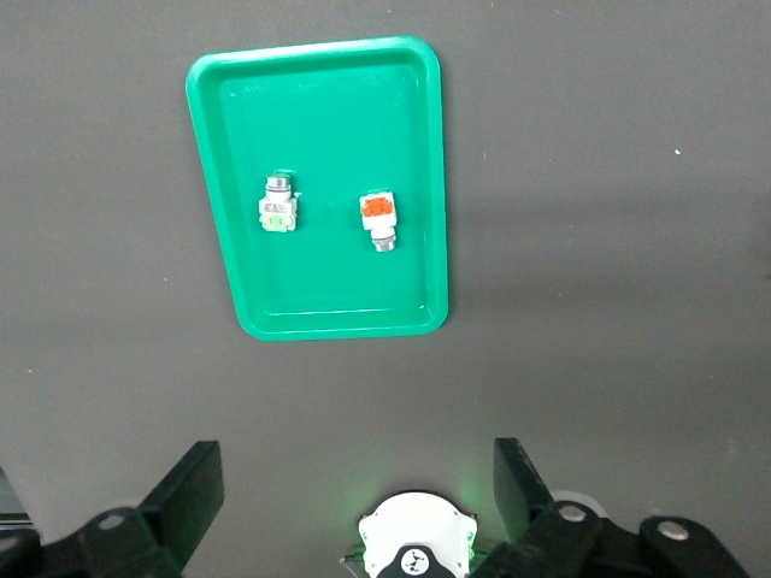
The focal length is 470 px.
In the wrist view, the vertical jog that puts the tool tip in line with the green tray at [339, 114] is twenty-three centimetres up.
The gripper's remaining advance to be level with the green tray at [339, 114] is thirty-seven centimetres.
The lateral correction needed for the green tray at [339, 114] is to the left.
